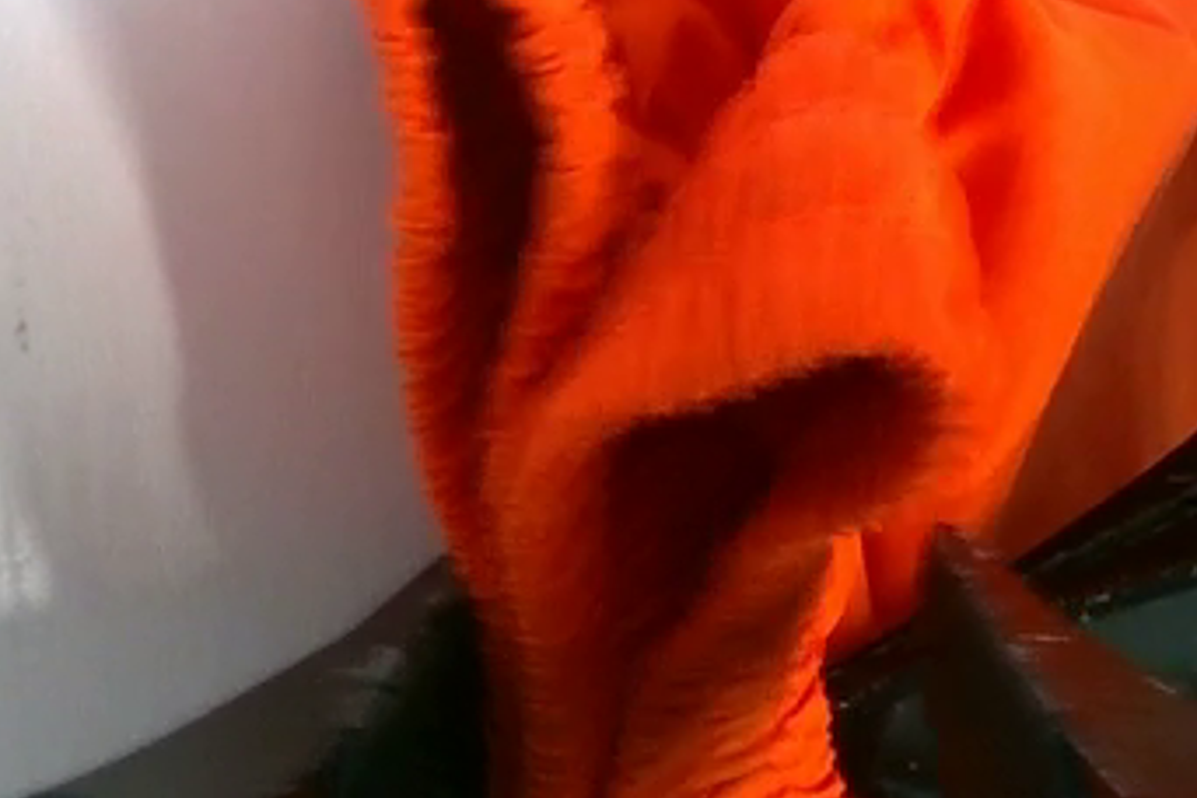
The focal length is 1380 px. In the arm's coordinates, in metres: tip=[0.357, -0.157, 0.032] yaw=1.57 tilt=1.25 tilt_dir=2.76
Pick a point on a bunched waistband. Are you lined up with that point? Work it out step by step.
Bunched waistband: at (715, 708)
Going straight down, the gripper lands at: (704, 556)
Gap right in the picture ≈ -0.009 m
Gap up in the picture ≈ -0.015 m
Picture right, in the arm's axes = (cos(yaw), sin(yaw)) = (cos(1.57), sin(1.57)) = (0.001, 1.000)
Picture up, in the arm's axes = (-sin(yaw), cos(yaw)) = (-1.000, 0.001)
Move = gap right × picture right + gap up × picture up = -0.009 × (0.001, 1.000) + (-0.015) × (-1.000, 0.001) = (0.015, -0.009) m
Target = tip + move = (0.357, -0.157) + (0.015, -0.009) = (0.372, -0.166) m
Distance to move = √(0.015² + (-0.009)²) = 0.017 m
Lined up (within 0.02 m)? 0.017 < 0.02, so yes
